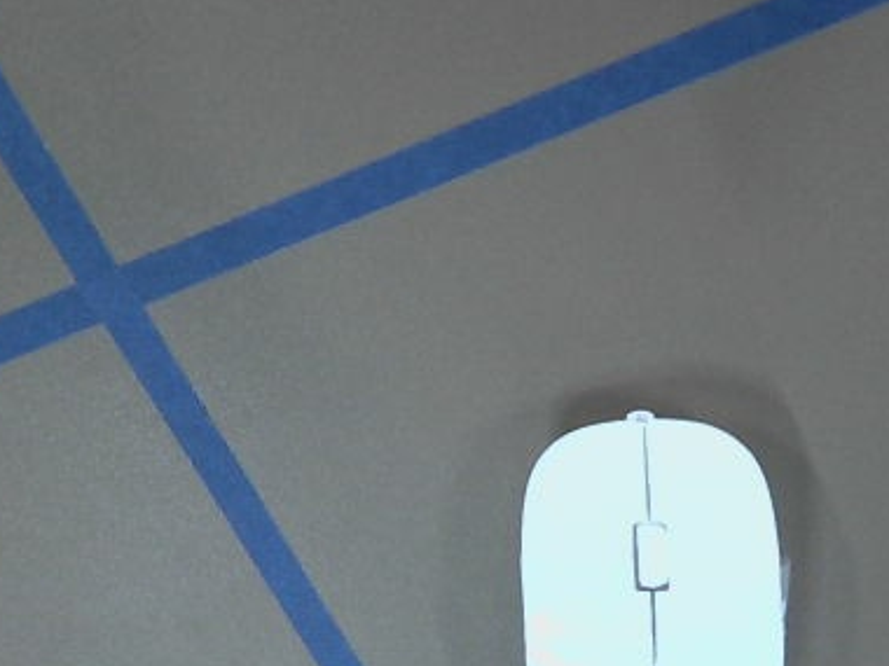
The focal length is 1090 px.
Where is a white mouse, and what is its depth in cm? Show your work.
Pixel: (651, 536)
Edges: (525, 622), (782, 622)
Apparent span = 782 - 525 = 257 px
Real span ≈ 5.9 cm
Distance = focal length * real span / apparent span = 1090 * 5.9 / 257 = 25.0 cm
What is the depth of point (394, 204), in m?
0.230
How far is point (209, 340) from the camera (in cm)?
24.0
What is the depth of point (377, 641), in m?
0.269
